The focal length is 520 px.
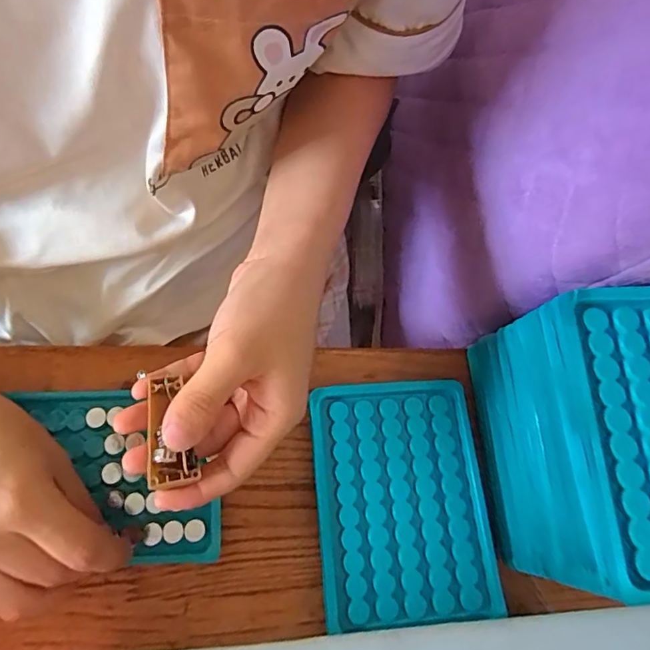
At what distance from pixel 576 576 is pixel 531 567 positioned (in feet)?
0.136

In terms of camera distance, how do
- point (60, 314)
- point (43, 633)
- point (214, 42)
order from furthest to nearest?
point (60, 314)
point (43, 633)
point (214, 42)

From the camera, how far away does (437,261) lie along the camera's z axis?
383 millimetres

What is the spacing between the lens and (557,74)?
0.900ft

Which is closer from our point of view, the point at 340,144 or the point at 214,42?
the point at 214,42

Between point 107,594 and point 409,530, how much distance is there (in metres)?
0.169

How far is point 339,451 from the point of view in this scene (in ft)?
1.040

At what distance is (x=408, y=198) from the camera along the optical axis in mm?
433

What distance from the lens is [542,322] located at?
274 millimetres

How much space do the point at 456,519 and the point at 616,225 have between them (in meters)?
0.182

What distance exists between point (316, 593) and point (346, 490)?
57mm

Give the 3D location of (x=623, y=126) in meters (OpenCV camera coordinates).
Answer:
(0.136, -0.092, 0.236)

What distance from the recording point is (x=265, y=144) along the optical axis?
333 millimetres

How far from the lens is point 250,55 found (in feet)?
0.699

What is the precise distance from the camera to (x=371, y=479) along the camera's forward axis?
0.316m

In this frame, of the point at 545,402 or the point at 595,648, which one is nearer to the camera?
the point at 595,648

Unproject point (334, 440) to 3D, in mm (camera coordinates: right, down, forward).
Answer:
(5, 66, 318)

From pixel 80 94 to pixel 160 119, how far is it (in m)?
0.036

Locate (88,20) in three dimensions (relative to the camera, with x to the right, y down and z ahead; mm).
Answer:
(-95, -121, 190)

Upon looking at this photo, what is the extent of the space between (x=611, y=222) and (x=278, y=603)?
0.865ft

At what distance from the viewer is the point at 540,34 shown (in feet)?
0.937

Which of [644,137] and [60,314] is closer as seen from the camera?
[644,137]

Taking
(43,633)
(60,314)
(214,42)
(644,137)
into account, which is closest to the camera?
(214,42)
